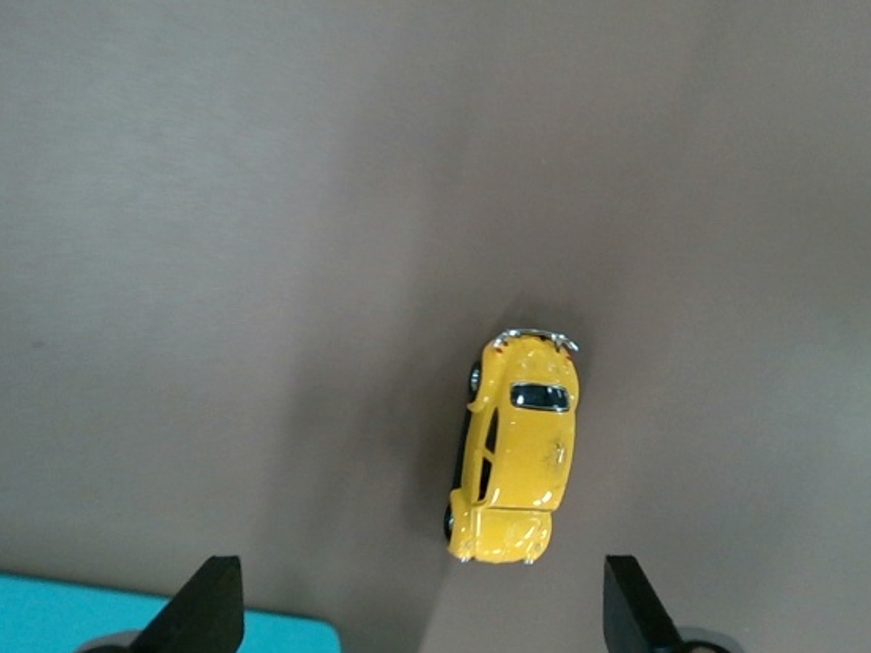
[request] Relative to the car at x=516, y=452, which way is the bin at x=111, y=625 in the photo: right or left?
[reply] left
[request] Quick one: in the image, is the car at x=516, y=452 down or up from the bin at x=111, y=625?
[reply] up
